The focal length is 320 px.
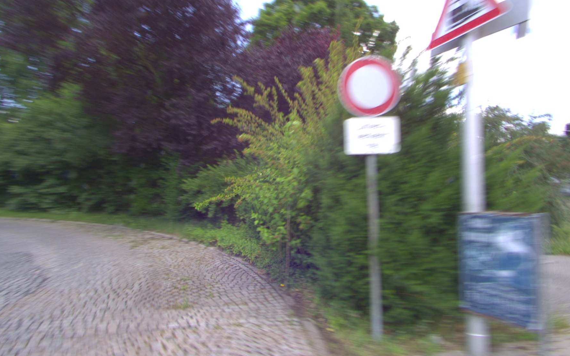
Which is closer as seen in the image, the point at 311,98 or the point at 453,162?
the point at 453,162

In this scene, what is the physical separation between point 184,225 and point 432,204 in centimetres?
823

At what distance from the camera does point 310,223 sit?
465cm

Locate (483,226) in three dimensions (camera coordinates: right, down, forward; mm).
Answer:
(1742, 415, 2822)

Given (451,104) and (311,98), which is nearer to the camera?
(451,104)

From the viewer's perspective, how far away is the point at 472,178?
2936 mm

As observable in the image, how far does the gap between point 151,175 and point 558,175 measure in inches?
535

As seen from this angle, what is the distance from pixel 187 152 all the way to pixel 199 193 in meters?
2.31

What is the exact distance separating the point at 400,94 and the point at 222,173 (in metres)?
6.77

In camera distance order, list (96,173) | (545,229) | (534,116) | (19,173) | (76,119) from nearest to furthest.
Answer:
(545,229) → (534,116) → (76,119) → (96,173) → (19,173)

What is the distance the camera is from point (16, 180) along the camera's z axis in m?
15.4

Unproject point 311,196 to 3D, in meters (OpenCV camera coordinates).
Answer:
(0.36, 0.25, 4.29)

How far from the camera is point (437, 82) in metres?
3.55

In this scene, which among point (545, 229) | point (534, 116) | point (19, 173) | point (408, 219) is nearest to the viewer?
point (545, 229)

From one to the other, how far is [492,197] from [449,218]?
0.48m

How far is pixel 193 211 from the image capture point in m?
11.1

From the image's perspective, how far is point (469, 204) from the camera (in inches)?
130

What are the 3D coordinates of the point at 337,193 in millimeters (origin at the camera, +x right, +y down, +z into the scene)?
(595, 175, 3623)

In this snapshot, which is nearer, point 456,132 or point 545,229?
point 545,229

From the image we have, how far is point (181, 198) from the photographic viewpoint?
1095 cm

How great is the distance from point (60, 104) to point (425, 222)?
15.4m

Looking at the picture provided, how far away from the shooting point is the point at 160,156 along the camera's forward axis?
12.3m

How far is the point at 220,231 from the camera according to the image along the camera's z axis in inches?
325
